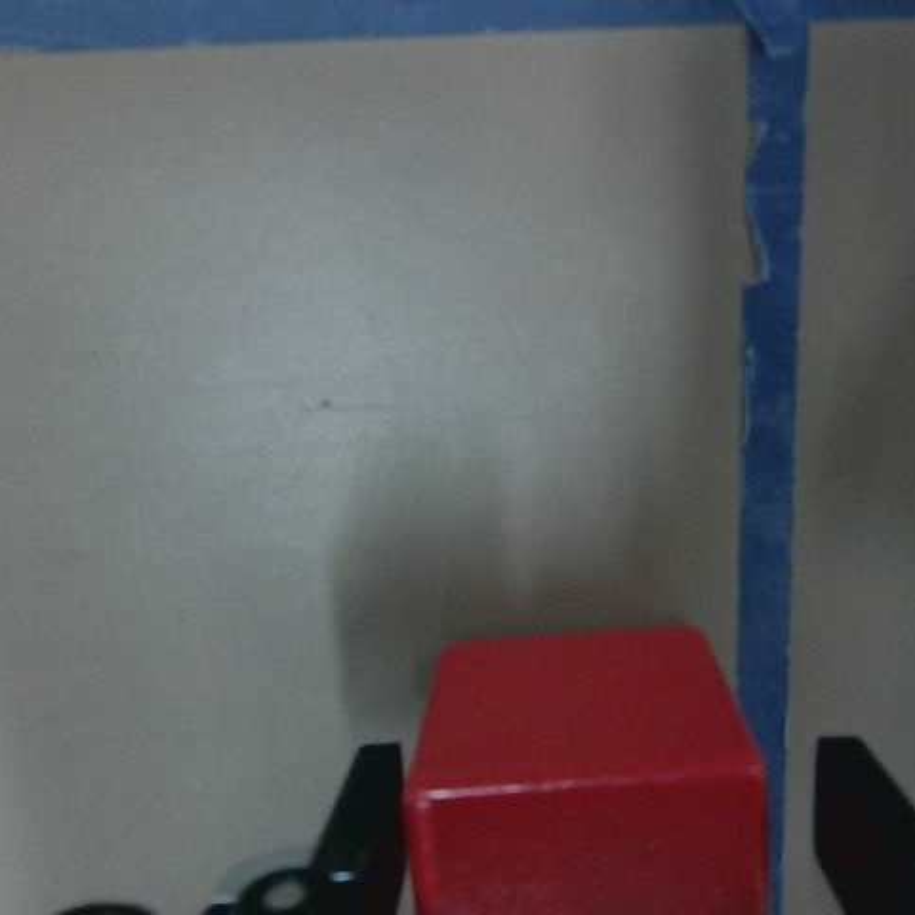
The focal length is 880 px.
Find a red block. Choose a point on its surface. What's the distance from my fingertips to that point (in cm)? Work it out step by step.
Where the fingertips would meet: pixel (605, 777), depth ≈ 16.0 cm
Red block: pixel (589, 772), depth ≈ 12.7 cm
Forward = object depth - fingertip depth = 12.7 - 16.0 = -3.3 cm
Right of the fingertips ≈ -0.5 cm
Down from the fingertips ≈ -1.3 cm
Distance = sqrt(forward^2 + right^2 + down^2) = sqrt((-3.3)^2 + (-0.5)^2 + (-1.3)^2) = 3.6 cm
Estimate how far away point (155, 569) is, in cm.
17.5
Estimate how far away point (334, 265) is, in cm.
16.2
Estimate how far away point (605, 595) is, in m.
0.176
